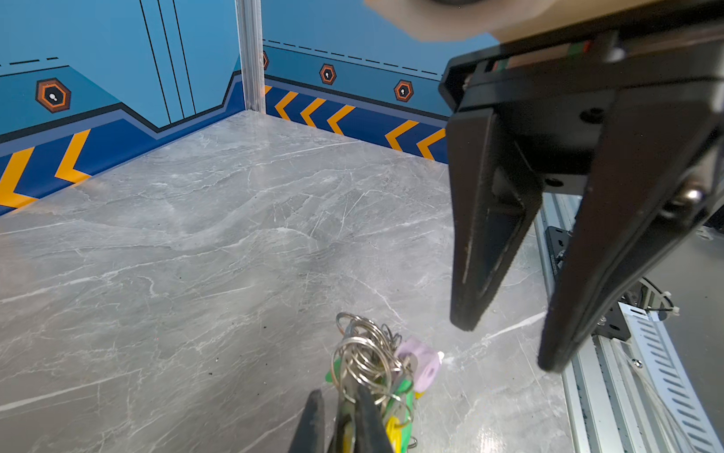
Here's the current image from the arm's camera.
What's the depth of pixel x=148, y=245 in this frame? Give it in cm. ~36.5 centimetres
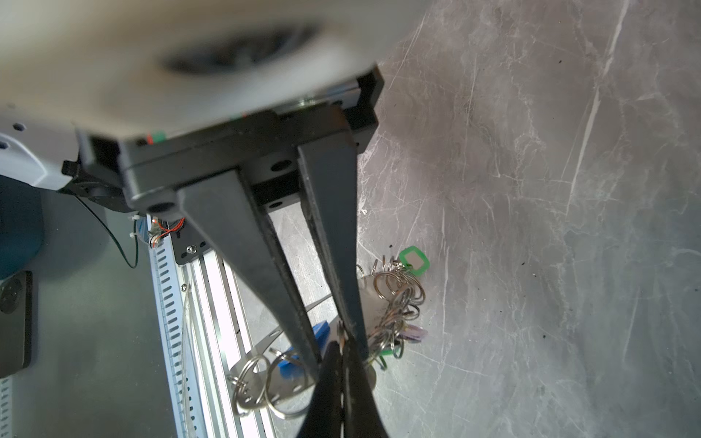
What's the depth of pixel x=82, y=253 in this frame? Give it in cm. ~42.4 centimetres
